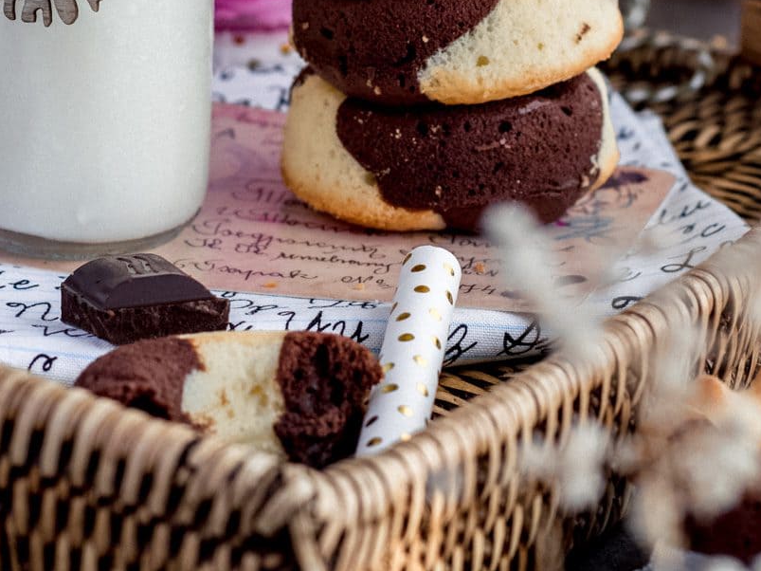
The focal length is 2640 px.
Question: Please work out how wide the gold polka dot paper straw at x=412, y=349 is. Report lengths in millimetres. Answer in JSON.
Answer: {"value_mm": 13}

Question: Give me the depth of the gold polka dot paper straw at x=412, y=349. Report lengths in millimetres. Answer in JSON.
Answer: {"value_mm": 544}

